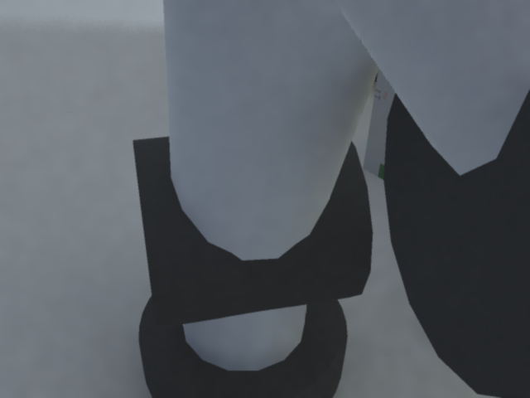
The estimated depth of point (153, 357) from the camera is 13.8in.
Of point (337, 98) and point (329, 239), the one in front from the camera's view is point (337, 98).
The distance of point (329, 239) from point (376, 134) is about 10.2in.
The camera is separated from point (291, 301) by 11.9in.
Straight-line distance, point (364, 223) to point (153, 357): 5.8in.
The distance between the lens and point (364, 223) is 11.3in.
